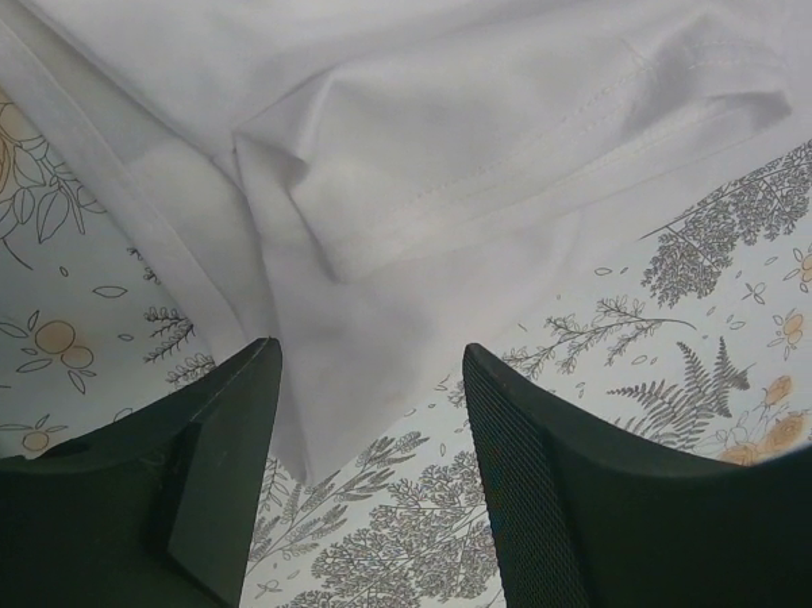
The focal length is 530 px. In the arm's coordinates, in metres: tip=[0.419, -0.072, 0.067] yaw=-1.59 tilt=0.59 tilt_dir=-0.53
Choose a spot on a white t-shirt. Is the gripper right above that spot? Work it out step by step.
White t-shirt: pixel (464, 81)
Where the gripper would land: (332, 299)
Error right in the image ≈ 0.043 m
Error up in the image ≈ 0.071 m
Image right, in the arm's axes = (cos(yaw), sin(yaw)) = (cos(-1.59), sin(-1.59)) = (-0.019, -1.000)
Image up, in the arm's axes = (-sin(yaw), cos(yaw)) = (1.000, -0.019)
Move = error right × image right + error up × image up = 0.043 × (-0.019, -1.000) + 0.071 × (1.000, -0.019) = (0.070, -0.044) m
Goal = tip + move = (0.419, -0.072) + (0.070, -0.044) = (0.489, -0.116) m
Length of the move = √(0.070² + (-0.044)²) = 0.083 m
Lined up (within 0.02 m)? 0.083 ≥ 0.02, so no
